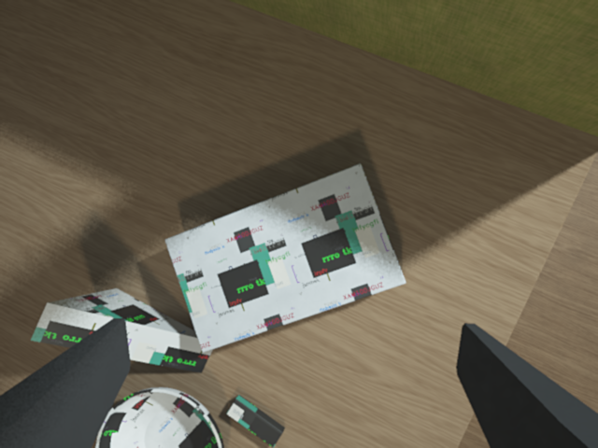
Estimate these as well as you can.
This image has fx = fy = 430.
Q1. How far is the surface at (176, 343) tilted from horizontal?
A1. roughly 39°

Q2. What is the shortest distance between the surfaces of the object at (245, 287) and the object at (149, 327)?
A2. roughly 0.5 cm

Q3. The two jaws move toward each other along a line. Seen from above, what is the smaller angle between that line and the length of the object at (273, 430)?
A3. roughly 31°

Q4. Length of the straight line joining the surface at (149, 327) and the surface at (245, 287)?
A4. roughly 11.8 cm

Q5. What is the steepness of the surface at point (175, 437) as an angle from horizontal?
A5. roughly 0°

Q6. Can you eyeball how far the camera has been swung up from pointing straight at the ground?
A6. roughly 10°

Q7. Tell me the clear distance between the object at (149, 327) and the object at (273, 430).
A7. roughly 5.1 cm

